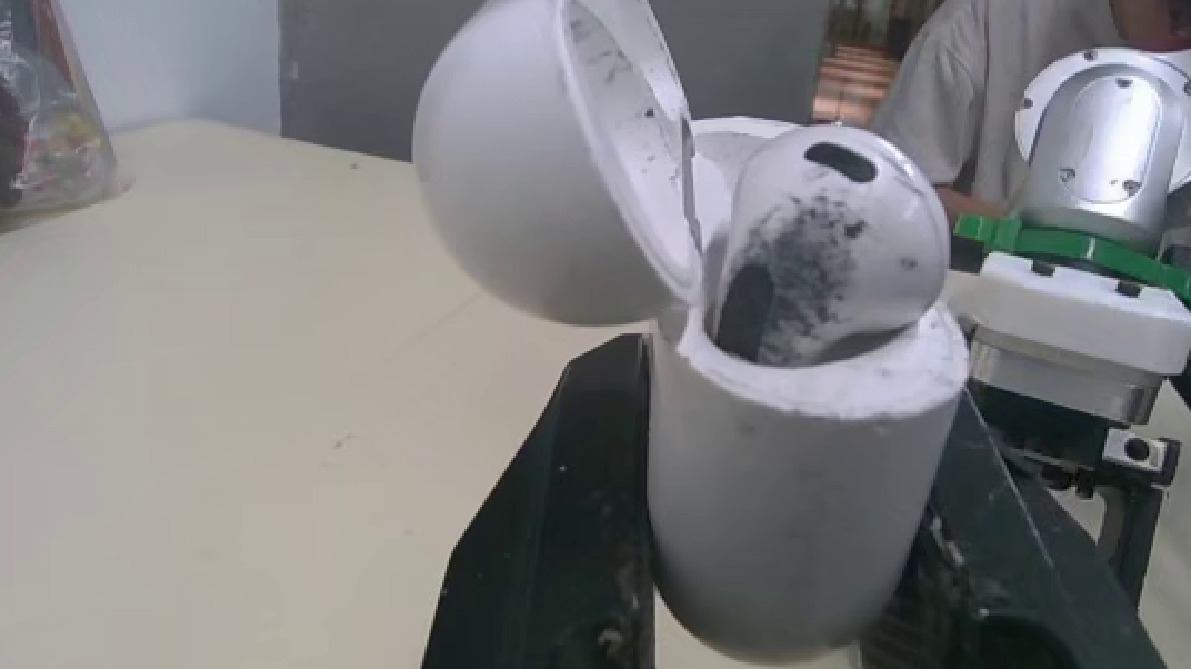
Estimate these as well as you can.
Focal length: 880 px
(1) 3.3 centimeters of clearance, enough for the earbud?
A) Yes B) No
Solution: A)
(2) How far is the lid from where the picture was taken?
A) 5.9 centimeters B) 8.4 centimeters
Solution: A)
(3) Guess how far the earbud is from the lens.
A) 2.1 centimeters B) 5.8 centimeters C) 3.5 centimeters
Solution: B)
